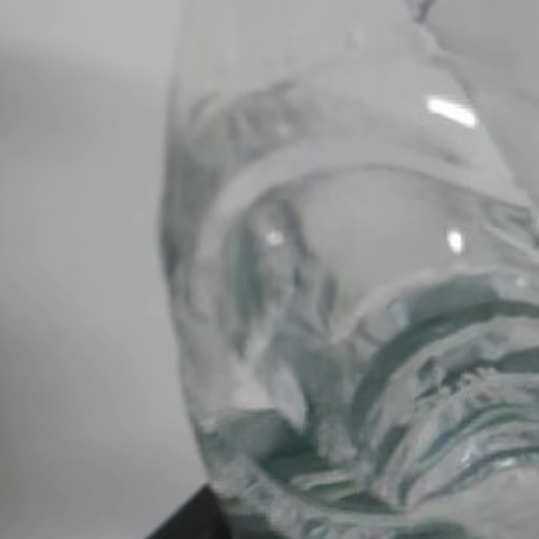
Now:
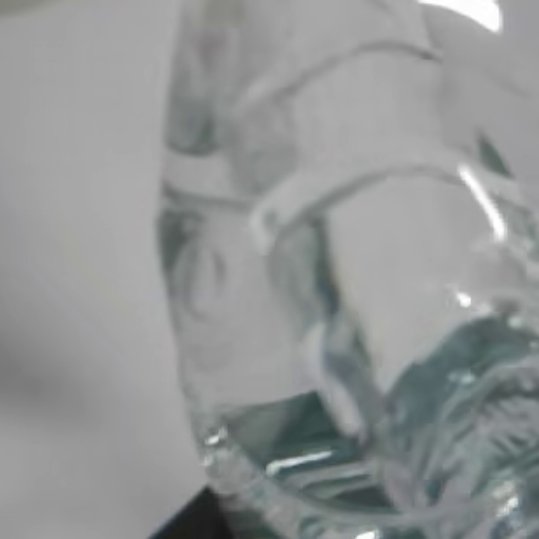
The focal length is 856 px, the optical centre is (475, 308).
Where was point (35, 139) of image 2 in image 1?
[115, 298]
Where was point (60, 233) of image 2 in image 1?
[165, 372]
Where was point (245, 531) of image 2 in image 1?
on the gripper
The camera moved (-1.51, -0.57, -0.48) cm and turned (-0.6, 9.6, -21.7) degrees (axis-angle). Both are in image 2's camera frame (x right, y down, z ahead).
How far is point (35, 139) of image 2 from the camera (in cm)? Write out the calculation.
In image 1: (115, 298)
Lens distortion: too large to triangulate
Depth by eye ≈ 22.7 cm
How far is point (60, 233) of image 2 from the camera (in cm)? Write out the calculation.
In image 1: (165, 372)
Lens distortion: small
Corrected for the turn = (165, 372) rotated by (0.6, -9.6, 21.7) degrees = (-6, 211)
Shift in x = -6 − 60 = -66 px
Pixels from centre = -6 − 475 = -481 px
Depth = (focal length × move right − pixels from centre × move ahead) ÷ shift = (856 × (-1.51) − (-481) × (-0.48)) ÷ (-66) = (-1292.56 − 230.88) ÷ (-66) = -1523.44 ÷ (-66) = 23.1 cm
